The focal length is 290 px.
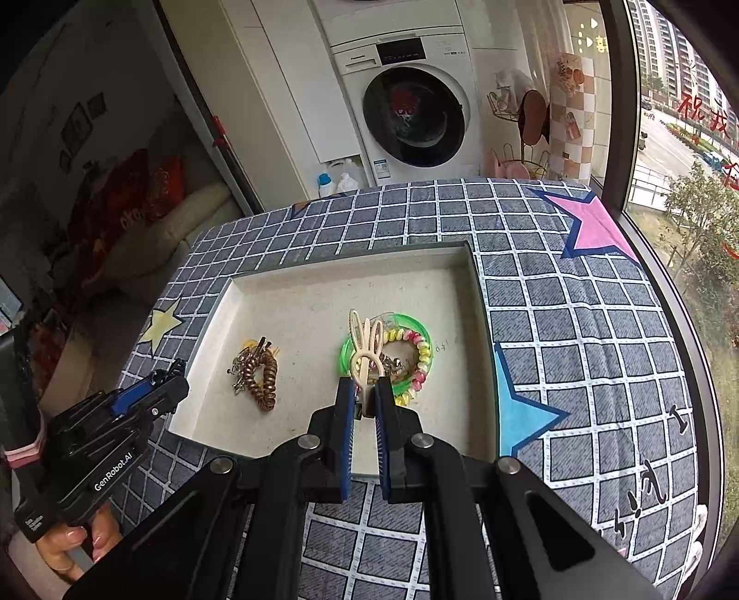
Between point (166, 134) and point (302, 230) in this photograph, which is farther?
point (166, 134)

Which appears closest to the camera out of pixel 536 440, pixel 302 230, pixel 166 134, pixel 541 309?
pixel 536 440

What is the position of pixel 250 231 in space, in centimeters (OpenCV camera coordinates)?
(-20.6, -15.4, 48.3)

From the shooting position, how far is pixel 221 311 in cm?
32.0

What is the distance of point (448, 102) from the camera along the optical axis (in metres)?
0.836

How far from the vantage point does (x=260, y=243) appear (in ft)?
1.443

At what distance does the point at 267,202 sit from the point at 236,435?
117.7 centimetres

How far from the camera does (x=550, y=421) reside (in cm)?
16.8

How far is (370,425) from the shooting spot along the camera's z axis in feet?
0.689

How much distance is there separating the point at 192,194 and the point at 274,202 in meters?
0.418

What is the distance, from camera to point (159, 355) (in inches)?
13.62

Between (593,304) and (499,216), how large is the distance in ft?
0.554

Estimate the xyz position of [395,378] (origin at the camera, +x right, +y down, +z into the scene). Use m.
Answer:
(0.025, 0.048, 0.212)

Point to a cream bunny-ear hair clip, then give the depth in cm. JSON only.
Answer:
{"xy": [365, 342], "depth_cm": 15.1}

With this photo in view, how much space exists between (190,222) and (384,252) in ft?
3.639

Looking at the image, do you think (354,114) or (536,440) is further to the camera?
(354,114)

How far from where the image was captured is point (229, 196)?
4.046 ft

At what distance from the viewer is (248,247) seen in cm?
44.5

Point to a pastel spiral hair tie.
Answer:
(423, 356)
